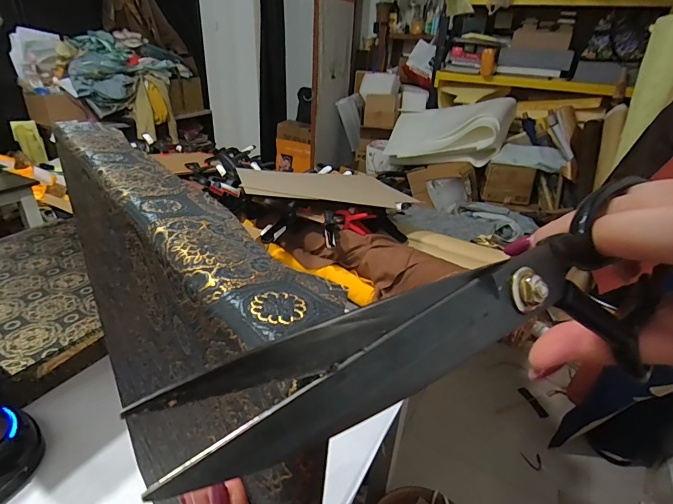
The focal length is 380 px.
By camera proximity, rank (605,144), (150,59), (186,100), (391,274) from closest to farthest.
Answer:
(391,274), (605,144), (150,59), (186,100)

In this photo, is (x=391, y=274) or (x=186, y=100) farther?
(x=186, y=100)

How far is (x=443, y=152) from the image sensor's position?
212.6 centimetres

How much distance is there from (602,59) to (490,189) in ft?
2.701

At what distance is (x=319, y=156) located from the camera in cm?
273.9

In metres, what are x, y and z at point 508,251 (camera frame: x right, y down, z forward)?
(0.094, 0.000, 0.208)

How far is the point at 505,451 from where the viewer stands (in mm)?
1332

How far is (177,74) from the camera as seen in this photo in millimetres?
2242

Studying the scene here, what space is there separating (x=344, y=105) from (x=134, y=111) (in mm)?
1336

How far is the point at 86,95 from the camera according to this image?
1.901 metres

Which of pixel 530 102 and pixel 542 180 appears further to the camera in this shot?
pixel 530 102

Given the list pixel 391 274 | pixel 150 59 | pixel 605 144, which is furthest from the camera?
pixel 150 59

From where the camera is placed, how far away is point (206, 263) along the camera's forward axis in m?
0.135

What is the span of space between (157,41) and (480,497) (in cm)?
270.3

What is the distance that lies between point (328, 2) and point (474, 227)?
75.42 inches

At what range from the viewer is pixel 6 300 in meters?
0.546

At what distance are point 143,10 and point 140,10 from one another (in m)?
0.015

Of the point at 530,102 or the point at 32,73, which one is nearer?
the point at 32,73

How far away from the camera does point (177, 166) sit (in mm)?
1263

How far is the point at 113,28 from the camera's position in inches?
81.34

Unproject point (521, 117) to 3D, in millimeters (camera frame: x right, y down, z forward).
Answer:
(1062, -776, 2200)

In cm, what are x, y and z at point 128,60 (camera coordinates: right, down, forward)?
(-112.2, -103.4, 206.4)

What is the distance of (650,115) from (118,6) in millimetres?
2483
